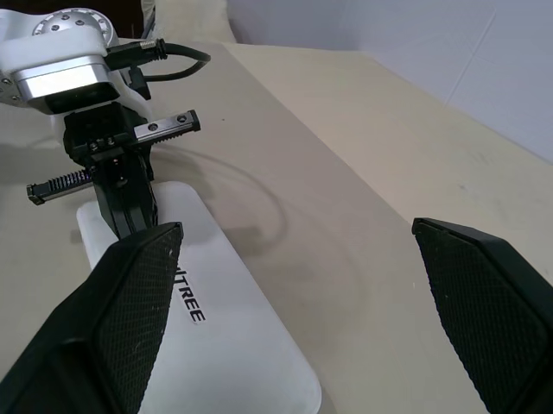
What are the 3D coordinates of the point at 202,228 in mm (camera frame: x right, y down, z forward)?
(-51, 16, 252)

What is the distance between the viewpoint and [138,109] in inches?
9.24

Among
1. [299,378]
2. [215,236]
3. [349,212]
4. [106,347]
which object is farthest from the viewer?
[349,212]

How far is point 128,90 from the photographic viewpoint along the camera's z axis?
0.220m

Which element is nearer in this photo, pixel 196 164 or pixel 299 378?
pixel 299 378

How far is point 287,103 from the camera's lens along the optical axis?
1.619 ft

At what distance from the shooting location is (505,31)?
1.728ft

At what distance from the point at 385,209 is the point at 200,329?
0.224 meters

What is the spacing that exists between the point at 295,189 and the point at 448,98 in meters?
0.457

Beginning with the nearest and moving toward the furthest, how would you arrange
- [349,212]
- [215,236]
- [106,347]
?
[106,347]
[215,236]
[349,212]

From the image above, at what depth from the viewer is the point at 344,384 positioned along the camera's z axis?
19.3 cm

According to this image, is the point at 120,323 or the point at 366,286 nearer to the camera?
the point at 120,323

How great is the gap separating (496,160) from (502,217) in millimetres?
157

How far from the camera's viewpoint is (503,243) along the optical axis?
0.073 meters

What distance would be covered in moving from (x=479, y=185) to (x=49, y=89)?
1.472 ft

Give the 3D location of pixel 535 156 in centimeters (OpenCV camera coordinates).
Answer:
(40.7, -7.8, 52.1)

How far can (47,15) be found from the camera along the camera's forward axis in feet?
0.702

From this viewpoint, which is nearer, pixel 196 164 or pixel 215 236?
pixel 215 236

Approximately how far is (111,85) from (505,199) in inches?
17.01

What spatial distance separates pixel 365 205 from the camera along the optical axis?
33.8 cm

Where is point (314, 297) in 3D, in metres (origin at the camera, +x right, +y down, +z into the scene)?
(0.029, 0.063, 0.236)

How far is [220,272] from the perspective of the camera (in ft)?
0.734
